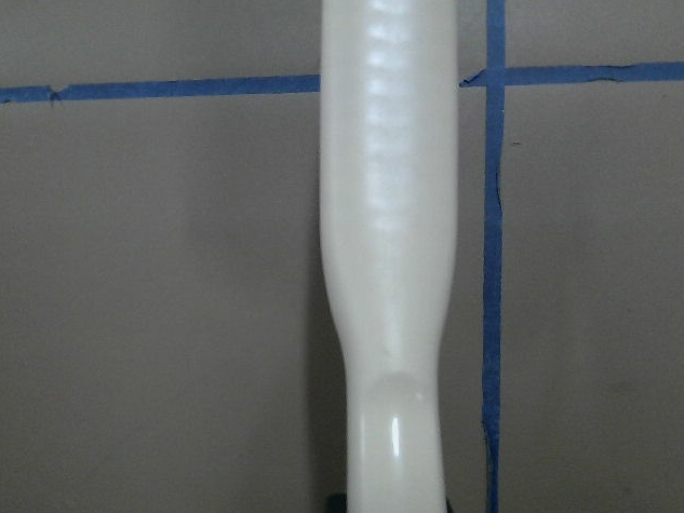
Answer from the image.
Estimate the real-world distance between the point at (581, 327) and the point at (246, 366).
0.194 m.
What distance separates the point at (246, 366) from the camera?
0.301 m.
How far from the camera would you say the point at (482, 478) is?
0.286 m.
what is distance of the point at (671, 108) to the camera
0.271 m.
